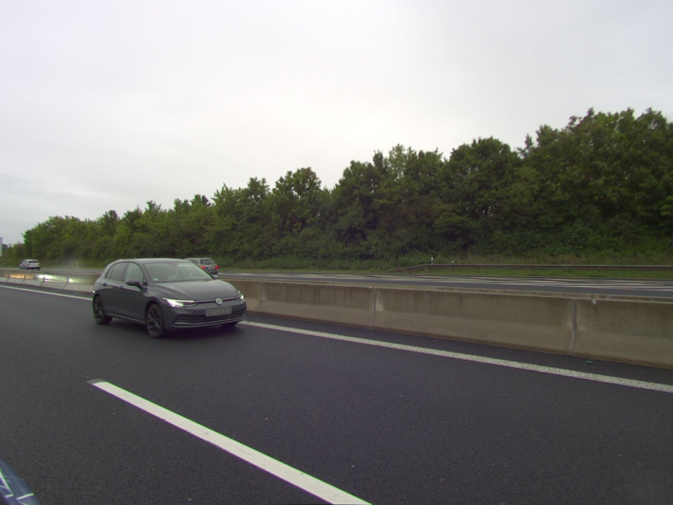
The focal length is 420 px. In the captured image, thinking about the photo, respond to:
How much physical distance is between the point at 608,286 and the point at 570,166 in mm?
18072

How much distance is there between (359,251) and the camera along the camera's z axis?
4446 centimetres

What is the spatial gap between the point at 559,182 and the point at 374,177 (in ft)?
60.5

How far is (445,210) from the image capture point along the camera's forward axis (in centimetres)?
3921

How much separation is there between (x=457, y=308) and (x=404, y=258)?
33.7m

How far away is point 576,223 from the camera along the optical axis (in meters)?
37.5

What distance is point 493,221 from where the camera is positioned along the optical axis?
37.5 metres

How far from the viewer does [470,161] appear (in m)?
39.7

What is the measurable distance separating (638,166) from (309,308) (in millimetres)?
34266

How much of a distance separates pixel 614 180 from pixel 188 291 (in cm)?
3551

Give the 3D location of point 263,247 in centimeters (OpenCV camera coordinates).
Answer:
(-921, -64, 5264)

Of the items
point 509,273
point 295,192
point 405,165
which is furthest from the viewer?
point 295,192

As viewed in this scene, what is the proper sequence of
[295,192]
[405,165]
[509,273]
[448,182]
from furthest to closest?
[295,192] > [405,165] > [448,182] > [509,273]

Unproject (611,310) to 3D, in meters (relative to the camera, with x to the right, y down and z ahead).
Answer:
(3.79, 0.78, 5.91)

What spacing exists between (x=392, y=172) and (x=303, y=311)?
36791mm

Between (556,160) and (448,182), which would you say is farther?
(448,182)

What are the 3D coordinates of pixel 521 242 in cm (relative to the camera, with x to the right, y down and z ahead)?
(1563, -84, 3604)

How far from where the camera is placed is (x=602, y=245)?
3301cm

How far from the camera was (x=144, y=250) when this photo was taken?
2567 inches

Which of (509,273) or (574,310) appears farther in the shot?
(509,273)

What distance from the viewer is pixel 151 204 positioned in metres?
72.6

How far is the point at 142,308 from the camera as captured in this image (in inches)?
313
